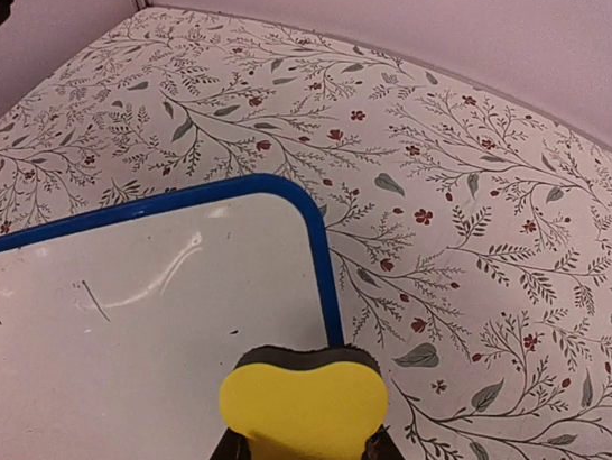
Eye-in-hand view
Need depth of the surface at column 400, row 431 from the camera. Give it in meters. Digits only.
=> 0.232
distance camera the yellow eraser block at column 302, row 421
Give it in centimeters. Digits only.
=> 7.8
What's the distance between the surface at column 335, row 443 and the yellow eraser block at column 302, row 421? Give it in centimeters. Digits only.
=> 1.0
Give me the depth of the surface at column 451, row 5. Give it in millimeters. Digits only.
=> 393
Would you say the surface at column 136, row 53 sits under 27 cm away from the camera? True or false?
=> False.
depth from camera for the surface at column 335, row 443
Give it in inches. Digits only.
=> 3.1
